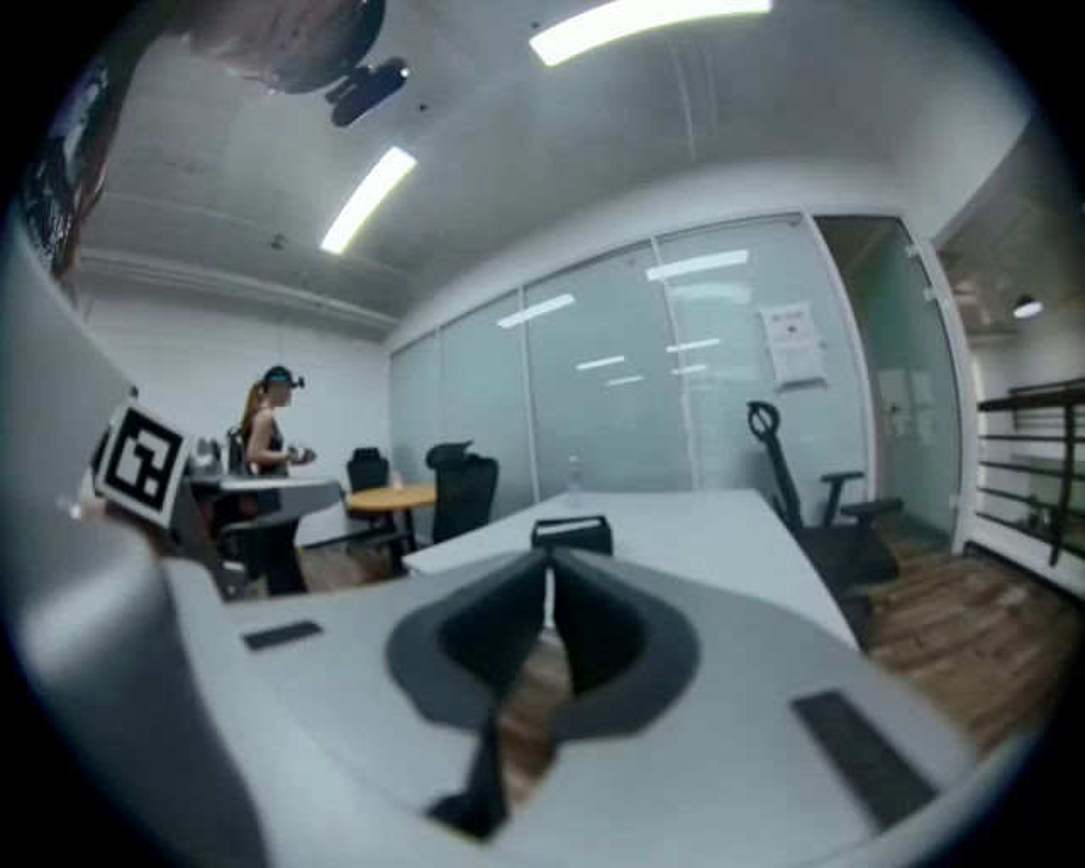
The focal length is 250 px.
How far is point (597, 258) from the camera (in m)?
1.647
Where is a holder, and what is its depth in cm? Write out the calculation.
Pixel: (570, 538)
Edges: (533, 528), (611, 535)
Size in pixels = sqrt((611 - 533)^2 + (535 - 528)^2) = 78 px
Physical size: about 19.8 cm
Depth = focal length * physical size / size in pixels = 250 * 19.8 / 78 = 63.5 cm
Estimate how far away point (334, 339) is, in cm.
262.9
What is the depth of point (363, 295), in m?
2.892
